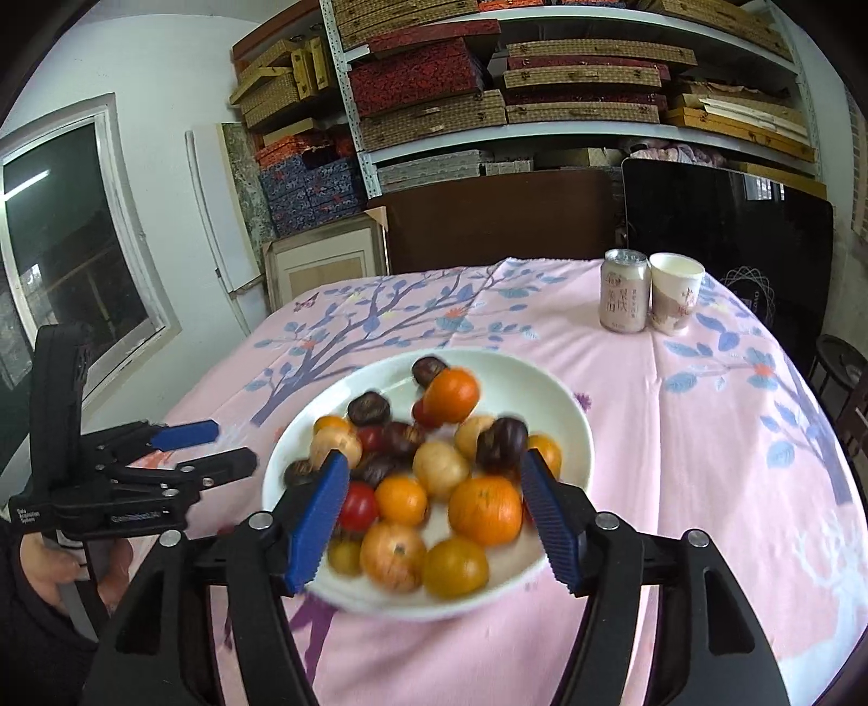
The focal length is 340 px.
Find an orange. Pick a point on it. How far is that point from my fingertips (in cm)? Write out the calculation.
Where the fingertips would meet: pixel (439, 463), depth ≈ 12.9 cm
Orange: pixel (452, 395), depth ≈ 25.0 cm
Ahead = object depth − fingertip depth = 25.0 − 12.9 = 12.1 cm
Right of the fingertips ≈ 1.1 cm
Down from the fingertips ≈ -1.8 cm
Straight-line distance = √(ahead² + right² + down²) = √(12.1² + 1.1² + (-1.8)²) = 12.3 cm
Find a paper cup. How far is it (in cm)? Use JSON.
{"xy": [674, 299], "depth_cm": 30.6}
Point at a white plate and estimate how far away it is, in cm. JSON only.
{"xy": [548, 386], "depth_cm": 27.0}
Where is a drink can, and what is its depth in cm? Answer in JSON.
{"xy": [624, 296], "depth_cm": 33.6}
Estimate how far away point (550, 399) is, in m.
0.263
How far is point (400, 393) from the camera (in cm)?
33.2
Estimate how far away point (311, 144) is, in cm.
125.8
